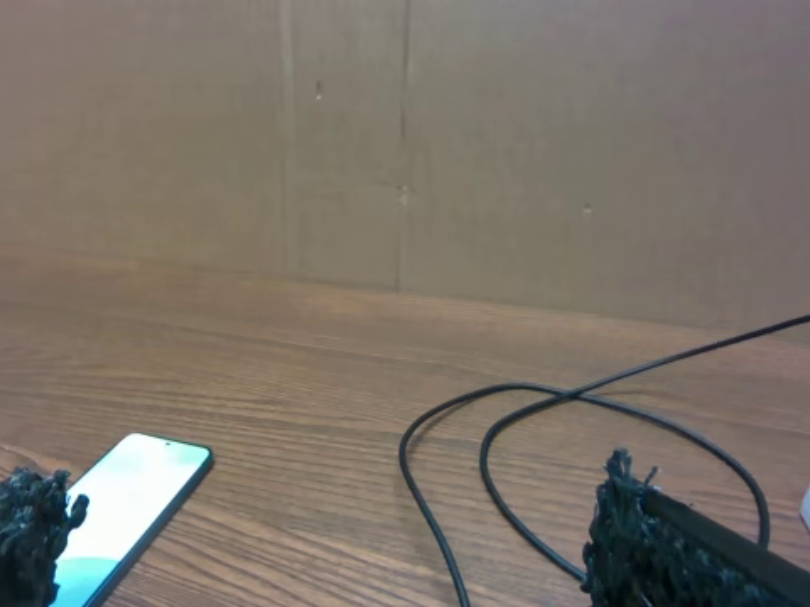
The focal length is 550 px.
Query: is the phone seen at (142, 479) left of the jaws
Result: Yes.
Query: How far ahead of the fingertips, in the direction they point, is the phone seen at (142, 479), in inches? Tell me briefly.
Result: Estimated 8.2 inches.
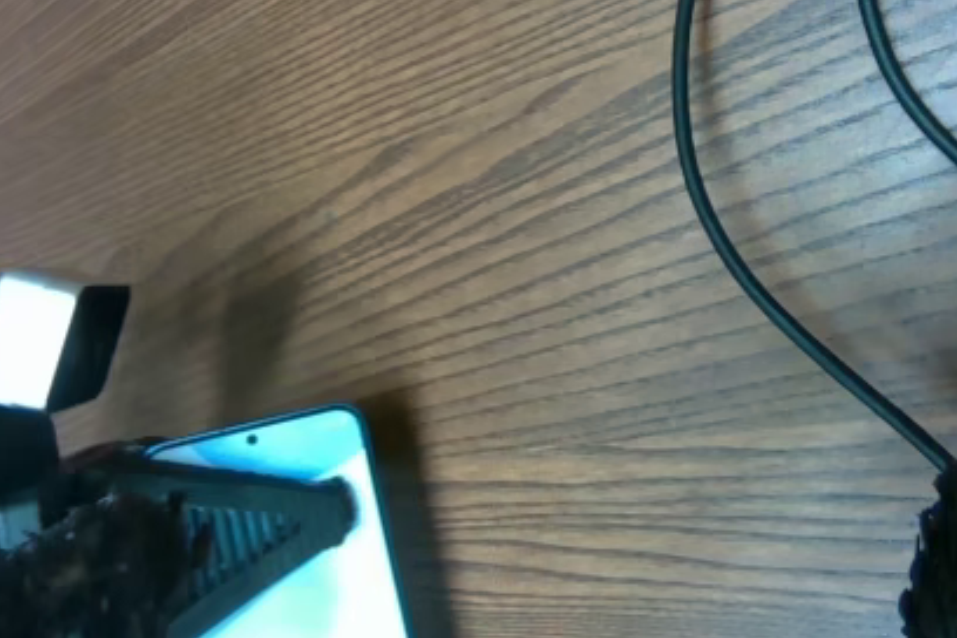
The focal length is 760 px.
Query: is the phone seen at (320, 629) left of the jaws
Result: Yes.
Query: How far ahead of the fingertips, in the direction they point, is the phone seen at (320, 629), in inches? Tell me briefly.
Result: Estimated 4.9 inches.
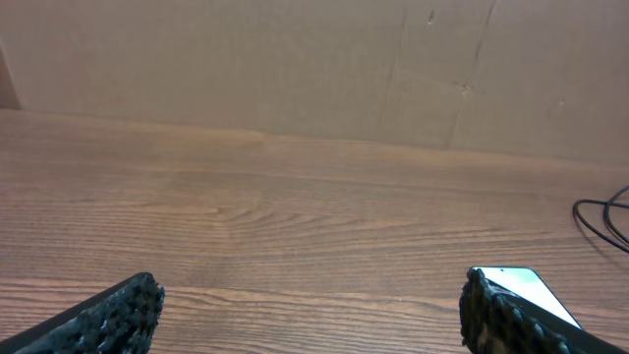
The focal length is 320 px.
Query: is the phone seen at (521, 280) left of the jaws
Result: No.
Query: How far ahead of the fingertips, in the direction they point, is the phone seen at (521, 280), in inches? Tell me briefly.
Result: Estimated 7.0 inches.
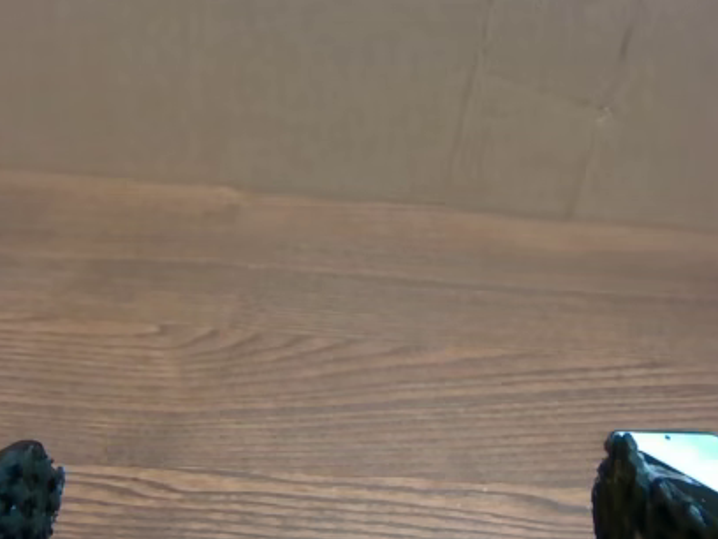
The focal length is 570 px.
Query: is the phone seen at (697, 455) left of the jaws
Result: No.
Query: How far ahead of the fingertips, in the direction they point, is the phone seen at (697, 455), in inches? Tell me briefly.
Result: Estimated 7.0 inches.
